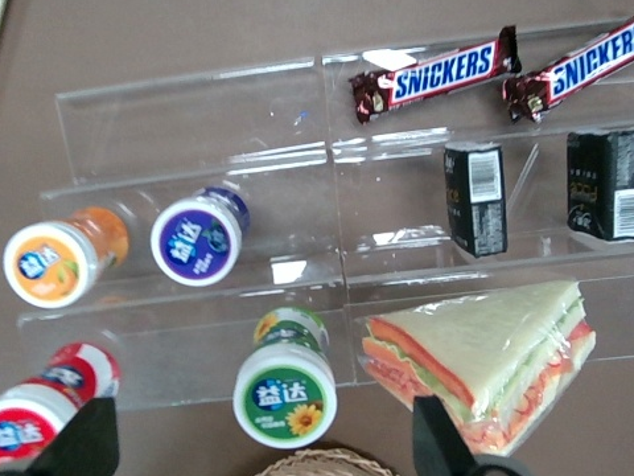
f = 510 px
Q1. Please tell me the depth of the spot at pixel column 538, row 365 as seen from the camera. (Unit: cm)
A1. approx. 28.5 centimetres

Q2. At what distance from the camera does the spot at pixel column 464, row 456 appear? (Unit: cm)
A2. approx. 10.8 centimetres

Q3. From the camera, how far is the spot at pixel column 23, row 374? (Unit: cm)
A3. approx. 51.7 centimetres

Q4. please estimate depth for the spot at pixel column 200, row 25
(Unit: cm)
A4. approx. 44.9 centimetres

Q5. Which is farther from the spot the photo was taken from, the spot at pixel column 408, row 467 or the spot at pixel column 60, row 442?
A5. the spot at pixel column 408, row 467

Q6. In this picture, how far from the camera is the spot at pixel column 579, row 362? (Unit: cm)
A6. approx. 32.2 centimetres

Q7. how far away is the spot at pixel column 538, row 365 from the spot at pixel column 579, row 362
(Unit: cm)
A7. approx. 5.7 centimetres

